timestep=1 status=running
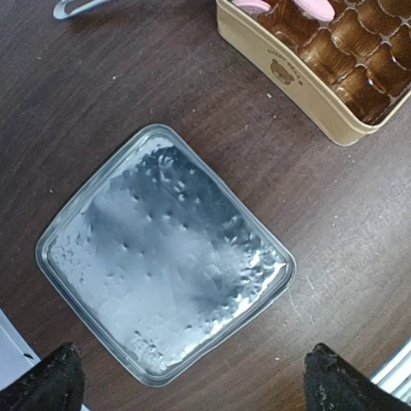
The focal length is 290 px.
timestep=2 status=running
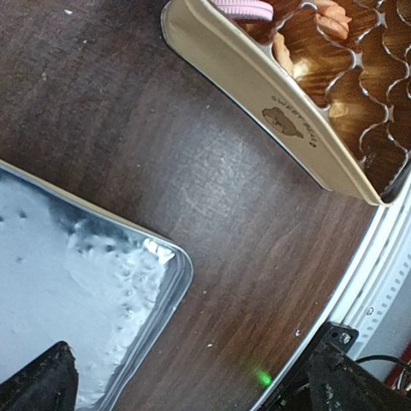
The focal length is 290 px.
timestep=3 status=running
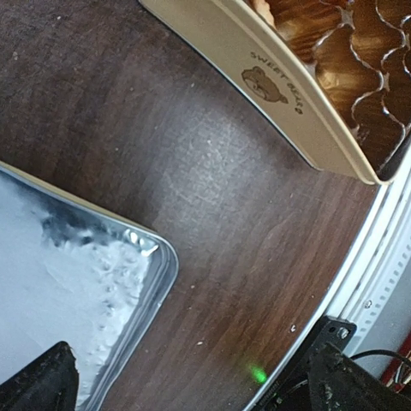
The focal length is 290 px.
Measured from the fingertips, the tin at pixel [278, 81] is 12.3 cm away.
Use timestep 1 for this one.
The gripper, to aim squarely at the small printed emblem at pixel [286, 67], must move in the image up.
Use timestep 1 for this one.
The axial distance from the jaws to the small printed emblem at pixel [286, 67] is 17.6 cm.
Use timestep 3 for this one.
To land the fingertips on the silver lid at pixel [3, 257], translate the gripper 10.4 cm to the left, 1.0 cm up and 4.8 cm forward.
